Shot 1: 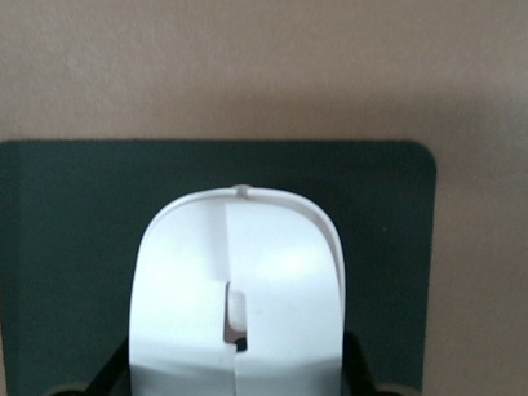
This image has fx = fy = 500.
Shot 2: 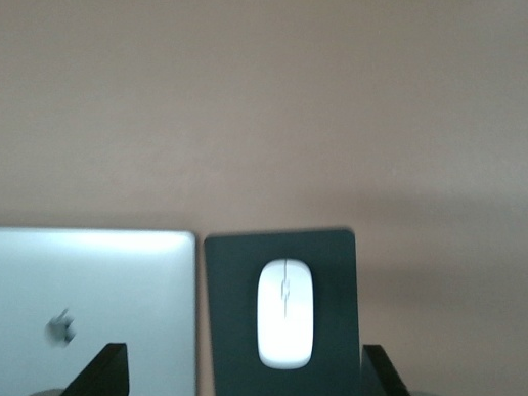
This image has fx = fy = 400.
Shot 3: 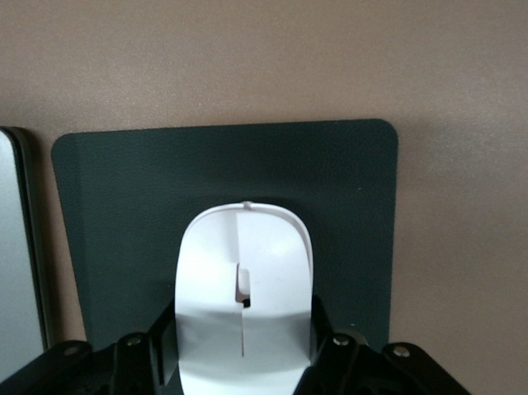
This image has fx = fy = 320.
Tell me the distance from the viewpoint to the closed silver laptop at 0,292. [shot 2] 435 millimetres
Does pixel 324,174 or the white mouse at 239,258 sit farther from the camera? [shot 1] pixel 324,174
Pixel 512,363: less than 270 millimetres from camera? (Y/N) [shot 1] Y
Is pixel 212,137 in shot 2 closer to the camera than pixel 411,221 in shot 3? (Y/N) N
